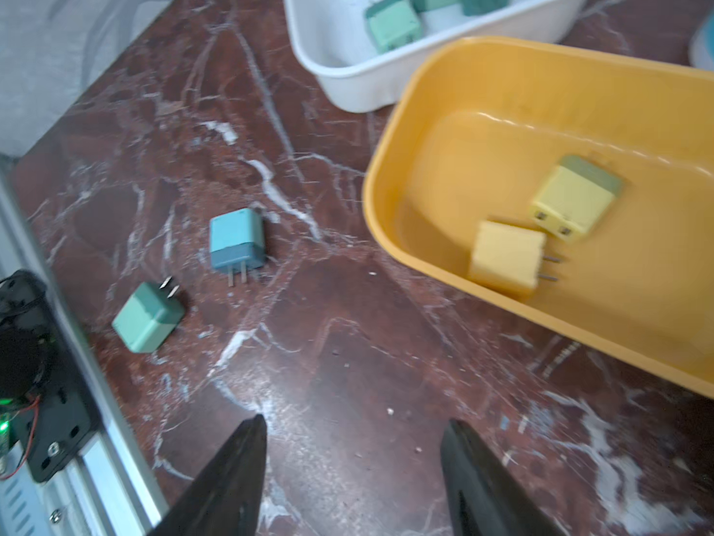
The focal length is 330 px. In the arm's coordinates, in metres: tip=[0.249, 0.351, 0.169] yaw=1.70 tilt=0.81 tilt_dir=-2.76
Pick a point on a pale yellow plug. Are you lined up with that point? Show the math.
Pale yellow plug: at (507, 258)
Spot straight below the gripper: (408, 389)
Gap right in the image ≈ 0.073 m
Gap up in the image ≈ 0.080 m
Image right, in the arm's axes = (cos(yaw), sin(yaw)) = (cos(1.70), sin(1.70)) = (-0.129, 0.992)
Image up, in the arm's axes = (-sin(yaw), cos(yaw)) = (-0.992, -0.129)
Move = gap right × image right + gap up × image up = 0.073 × (-0.129, 0.992) + 0.080 × (-0.992, -0.129) = (-0.089, 0.062) m
Target = tip + move = (0.249, 0.351) + (-0.089, 0.062) = (0.160, 0.413) m
Length of the move = √((-0.089)² + 0.062²) = 0.108 m
Lined up (within 0.02 m)? 0.108 ≥ 0.02, so no
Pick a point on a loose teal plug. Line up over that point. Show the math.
Loose teal plug: at (236, 246)
Spot straight below the gripper: (408, 389)
Gap right in the image ≈ -0.137 m
Gap up in the image ≈ 0.104 m
Image right, in the arm's axes = (cos(yaw), sin(yaw)) = (cos(1.70), sin(1.70)) = (-0.129, 0.992)
Image up, in the arm's axes = (-sin(yaw), cos(yaw)) = (-0.992, -0.129)
Move = gap right × image right + gap up × image up = -0.137 × (-0.129, 0.992) + 0.104 × (-0.992, -0.129) = (-0.085, -0.149) m
Target = tip + move = (0.249, 0.351) + (-0.085, -0.149) = (0.164, 0.202) m
Length of the move = √((-0.085)² + (-0.149)²) = 0.172 m
Lined up to begin with (within 0.02 m)? 0.172 ≥ 0.02, so no
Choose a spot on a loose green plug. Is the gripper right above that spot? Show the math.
Loose green plug: at (146, 316)
Spot straight below the gripper: (408, 389)
Gap right in the image ≈ -0.217 m
Gap up in the image ≈ 0.051 m
Image right, in the arm's axes = (cos(yaw), sin(yaw)) = (cos(1.70), sin(1.70)) = (-0.129, 0.992)
Image up, in the arm's axes = (-sin(yaw), cos(yaw)) = (-0.992, -0.129)
Move = gap right × image right + gap up × image up = -0.217 × (-0.129, 0.992) + 0.051 × (-0.992, -0.129) = (-0.023, -0.222) m
Target = tip + move = (0.249, 0.351) + (-0.023, -0.222) = (0.226, 0.129) m
Length of the move = √((-0.023)² + (-0.222)²) = 0.223 m
Lined up (within 0.02 m)? 0.223 ≥ 0.02, so no
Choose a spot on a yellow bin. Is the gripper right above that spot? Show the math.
Yellow bin: at (653, 306)
Spot straight below the gripper: (408, 389)
Gap right in the image ≈ 0.163 m
Gap up in the image ≈ 0.051 m
Image right, in the arm's axes = (cos(yaw), sin(yaw)) = (cos(1.70), sin(1.70)) = (-0.129, 0.992)
Image up, in the arm's axes = (-sin(yaw), cos(yaw)) = (-0.992, -0.129)
Move = gap right × image right + gap up × image up = 0.163 × (-0.129, 0.992) + 0.051 × (-0.992, -0.129) = (-0.072, 0.155) m
Target = tip + move = (0.249, 0.351) + (-0.072, 0.155) = (0.177, 0.506) m
Length of the move = √((-0.072)² + 0.155²) = 0.171 m
Lined up (within 0.02 m)? 0.171 ≥ 0.02, so no
